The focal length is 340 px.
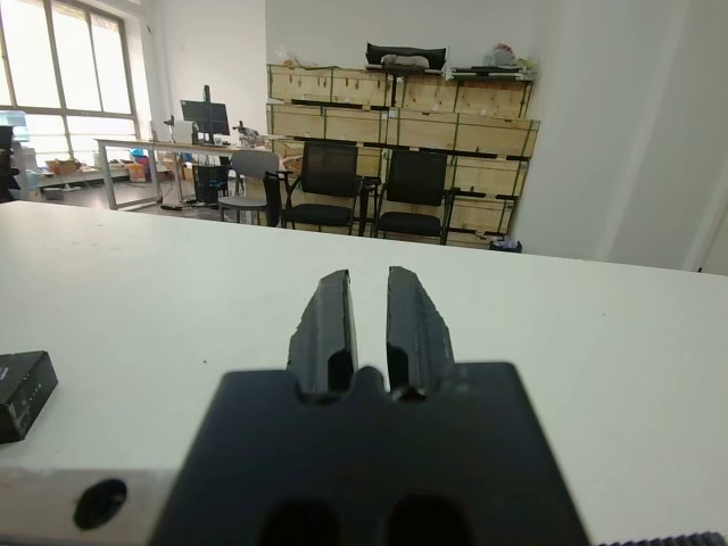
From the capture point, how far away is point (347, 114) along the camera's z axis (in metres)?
3.054

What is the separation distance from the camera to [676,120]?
2.025 metres

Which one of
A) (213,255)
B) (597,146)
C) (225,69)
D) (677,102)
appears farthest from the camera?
(225,69)

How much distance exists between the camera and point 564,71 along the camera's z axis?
248.0cm

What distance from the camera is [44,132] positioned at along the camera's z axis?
339.2 centimetres

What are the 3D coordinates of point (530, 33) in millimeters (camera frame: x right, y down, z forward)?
(1247, -2085, 2690)

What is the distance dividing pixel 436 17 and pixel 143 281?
3383 mm

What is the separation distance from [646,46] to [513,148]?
992 millimetres

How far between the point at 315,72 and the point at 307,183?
42.27 inches

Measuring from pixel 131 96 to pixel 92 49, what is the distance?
0.566m

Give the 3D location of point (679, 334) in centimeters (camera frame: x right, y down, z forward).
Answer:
(33.2, 4.7, 36.5)

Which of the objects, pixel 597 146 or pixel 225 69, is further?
pixel 225 69

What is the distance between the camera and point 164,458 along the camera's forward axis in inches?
7.03

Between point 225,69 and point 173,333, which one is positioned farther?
point 225,69

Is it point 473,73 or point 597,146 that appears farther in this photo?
point 473,73

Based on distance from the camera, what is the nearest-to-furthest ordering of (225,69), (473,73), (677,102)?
(677,102), (473,73), (225,69)

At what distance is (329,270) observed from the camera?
45.5cm

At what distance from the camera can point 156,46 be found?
12.027 ft

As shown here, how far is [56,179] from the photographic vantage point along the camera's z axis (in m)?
3.241

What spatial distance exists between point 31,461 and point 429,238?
2632 mm

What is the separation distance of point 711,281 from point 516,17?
10.161 feet

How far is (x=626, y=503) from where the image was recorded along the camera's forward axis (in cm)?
17.6

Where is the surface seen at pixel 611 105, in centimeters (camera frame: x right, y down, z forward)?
(161.0, -127.7, 228.2)
